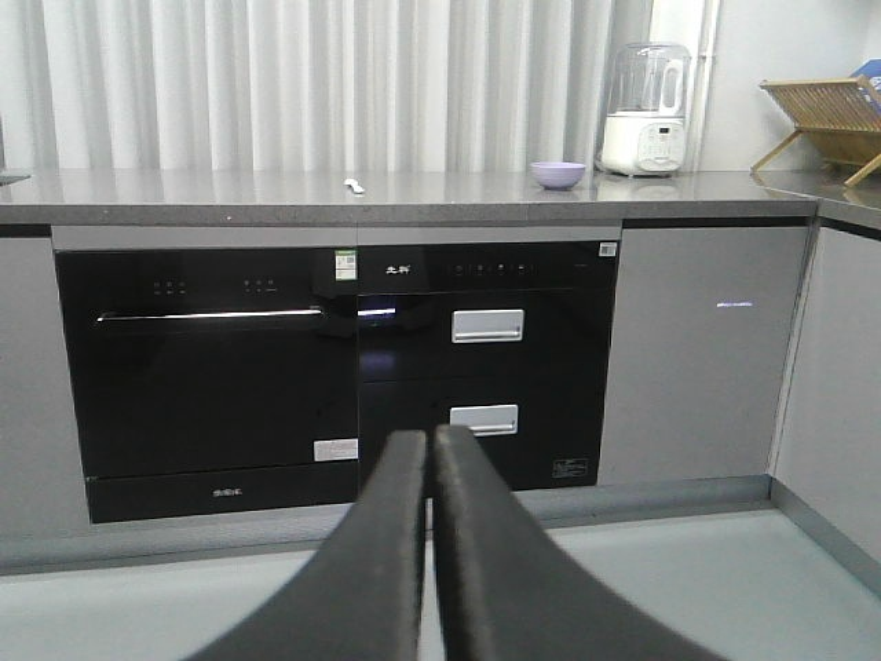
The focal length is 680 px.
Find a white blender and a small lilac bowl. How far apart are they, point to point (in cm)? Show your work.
White blender: pixel (644, 110), depth ≈ 192.8 cm
Small lilac bowl: pixel (559, 172), depth ≈ 158.5 cm
Difference across the image ≈ 38.6 cm
Depth difference = 192.8 - 158.5 = 34.3 cm
Total distance = √(difference across the image² + depth difference²) = √(38.6² + 34.3²) = 51.6 cm
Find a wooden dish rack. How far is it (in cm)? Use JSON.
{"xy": [830, 121], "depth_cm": 192.2}
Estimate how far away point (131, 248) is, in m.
1.332
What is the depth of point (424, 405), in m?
1.547
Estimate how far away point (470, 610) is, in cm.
7.3
